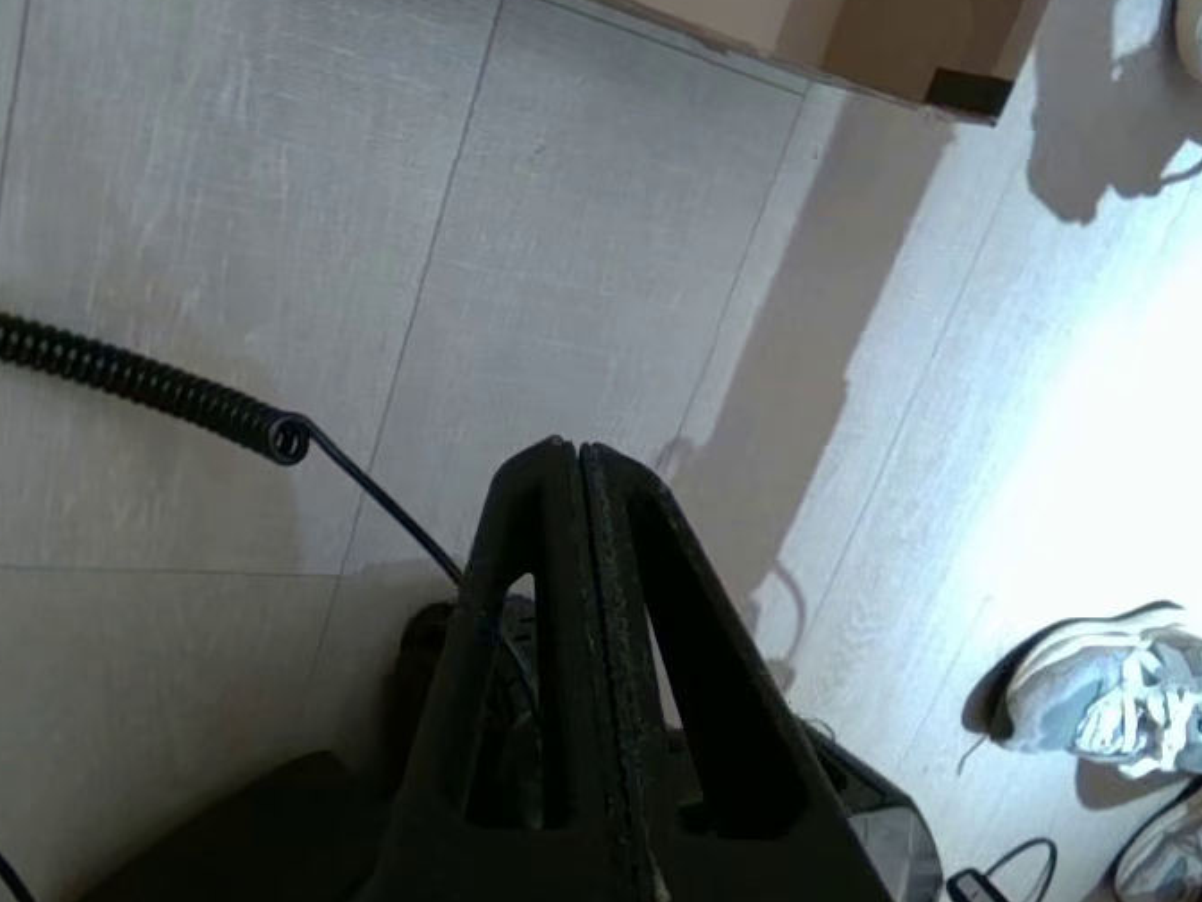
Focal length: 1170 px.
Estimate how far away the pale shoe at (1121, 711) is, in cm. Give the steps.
Actual size ≈ 14.1 cm
Edge pixels: (1121, 614), (1121, 774)
Size in the image = 774 − 614 = 160 px
Depth = focal length × actual size / size in the image = 1170 × 14.1 / 160 = 103.1 cm
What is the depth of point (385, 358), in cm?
60.5
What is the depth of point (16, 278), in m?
0.503
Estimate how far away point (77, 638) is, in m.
0.600
